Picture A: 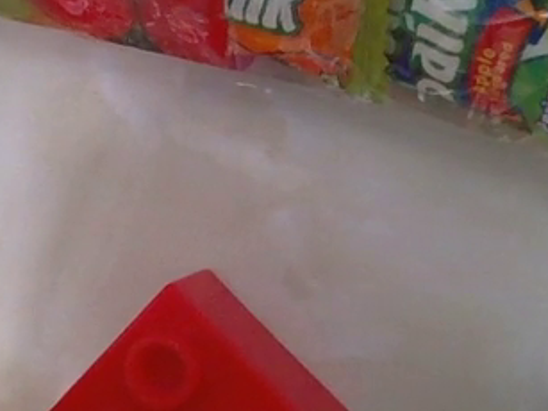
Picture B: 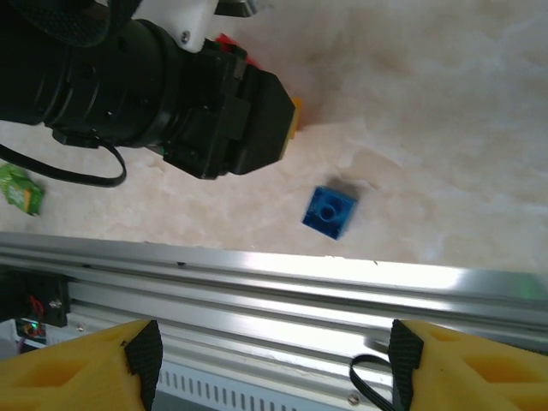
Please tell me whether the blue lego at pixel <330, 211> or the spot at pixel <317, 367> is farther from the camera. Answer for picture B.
spot at pixel <317, 367>
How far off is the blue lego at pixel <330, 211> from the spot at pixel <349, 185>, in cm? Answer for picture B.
2.9
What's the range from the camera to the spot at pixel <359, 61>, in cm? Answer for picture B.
25.6
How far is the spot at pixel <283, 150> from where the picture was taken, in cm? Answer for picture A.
11.0
